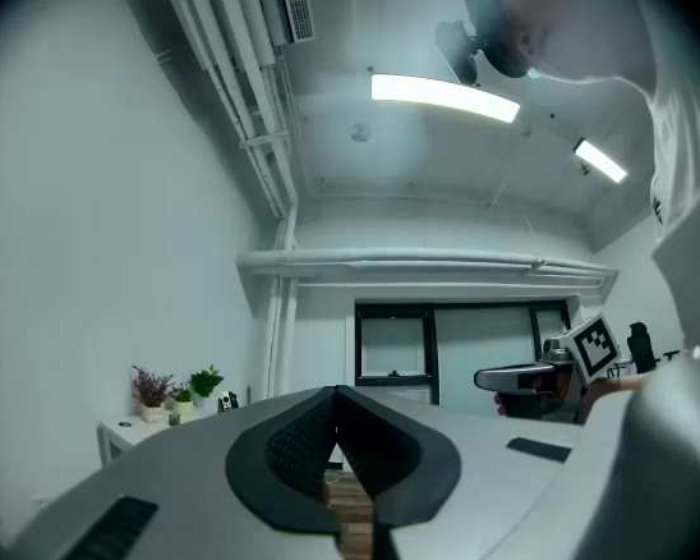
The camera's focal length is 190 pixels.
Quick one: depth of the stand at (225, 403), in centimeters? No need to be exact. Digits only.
81

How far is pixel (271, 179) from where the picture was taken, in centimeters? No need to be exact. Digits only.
167

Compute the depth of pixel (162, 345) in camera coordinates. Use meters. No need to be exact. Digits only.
0.80

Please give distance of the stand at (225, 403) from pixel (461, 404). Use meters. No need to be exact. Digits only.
2.51

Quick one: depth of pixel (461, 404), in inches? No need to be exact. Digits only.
76

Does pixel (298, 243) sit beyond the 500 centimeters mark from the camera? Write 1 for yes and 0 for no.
0

